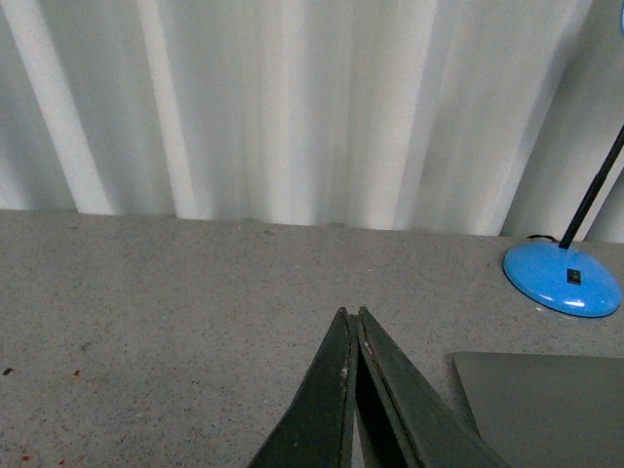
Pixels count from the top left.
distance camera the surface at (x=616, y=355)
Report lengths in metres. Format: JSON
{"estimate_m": 0.416}
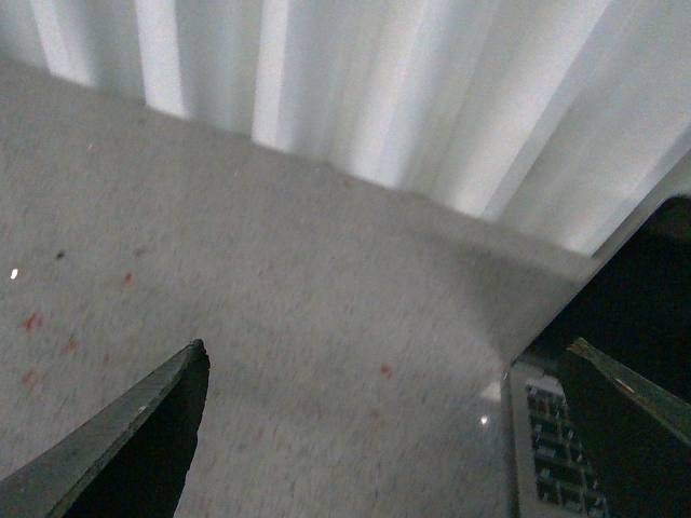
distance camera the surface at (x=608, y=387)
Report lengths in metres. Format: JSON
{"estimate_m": 0.083}
